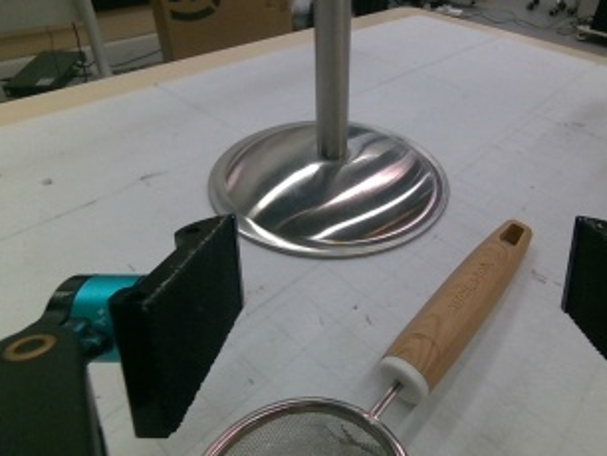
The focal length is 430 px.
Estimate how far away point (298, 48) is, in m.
0.47
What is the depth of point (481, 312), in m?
0.18
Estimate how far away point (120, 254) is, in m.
0.21
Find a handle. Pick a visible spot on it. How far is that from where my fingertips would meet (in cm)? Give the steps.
Where the fingertips would meet: pixel (397, 246), depth: about 11.4 cm
Handle: pixel (461, 302), depth: about 17.8 cm
Forward = object depth - fingertip depth = 17.8 - 11.4 = 6.4 cm
Right of the fingertips: about 3.2 cm
Down from the fingertips: about 2.7 cm
Distance = sqrt(forward^2 + right^2 + down^2) = sqrt(6.4^2 + 3.2^2 + 2.7^2) = 7.6 cm
